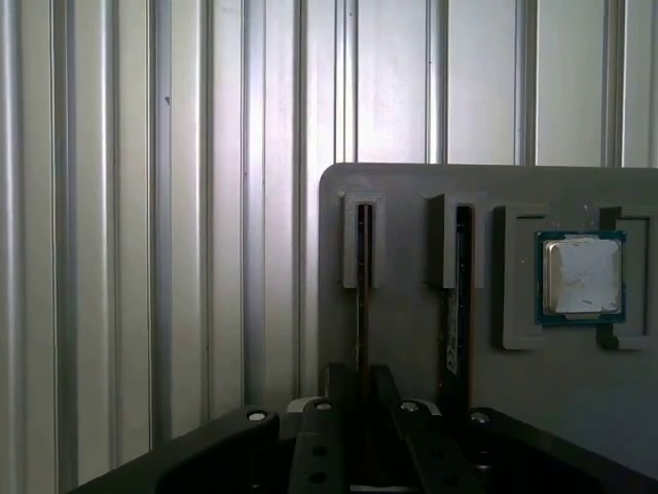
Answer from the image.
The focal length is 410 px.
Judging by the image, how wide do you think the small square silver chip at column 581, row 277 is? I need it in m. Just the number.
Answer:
0.032
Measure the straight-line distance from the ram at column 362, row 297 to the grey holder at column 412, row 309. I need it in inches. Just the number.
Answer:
1.1
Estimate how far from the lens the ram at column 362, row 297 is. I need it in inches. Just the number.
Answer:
5.9
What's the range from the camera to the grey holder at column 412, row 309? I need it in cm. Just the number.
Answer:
16.7
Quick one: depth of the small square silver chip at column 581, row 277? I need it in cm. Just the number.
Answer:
15.8
